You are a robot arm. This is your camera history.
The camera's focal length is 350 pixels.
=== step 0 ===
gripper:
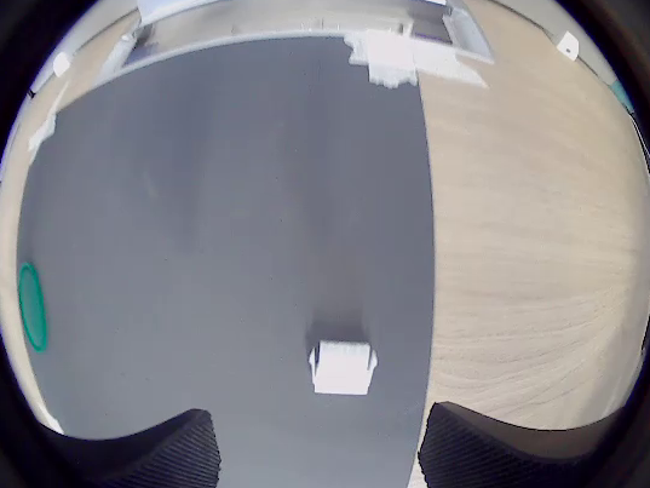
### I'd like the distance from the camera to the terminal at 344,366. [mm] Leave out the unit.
144

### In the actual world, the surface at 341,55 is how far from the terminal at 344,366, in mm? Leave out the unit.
173

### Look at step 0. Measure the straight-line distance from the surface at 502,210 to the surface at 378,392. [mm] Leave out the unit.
119

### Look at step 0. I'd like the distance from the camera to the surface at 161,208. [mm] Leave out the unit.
164

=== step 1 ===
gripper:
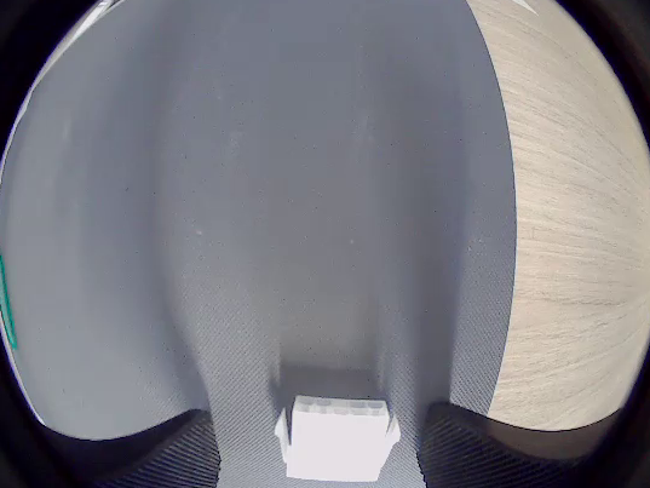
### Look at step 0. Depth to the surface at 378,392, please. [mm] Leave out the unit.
153

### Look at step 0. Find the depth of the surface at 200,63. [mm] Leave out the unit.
177

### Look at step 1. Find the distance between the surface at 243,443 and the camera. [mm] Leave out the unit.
78

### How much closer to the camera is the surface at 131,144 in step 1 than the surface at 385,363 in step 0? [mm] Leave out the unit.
77

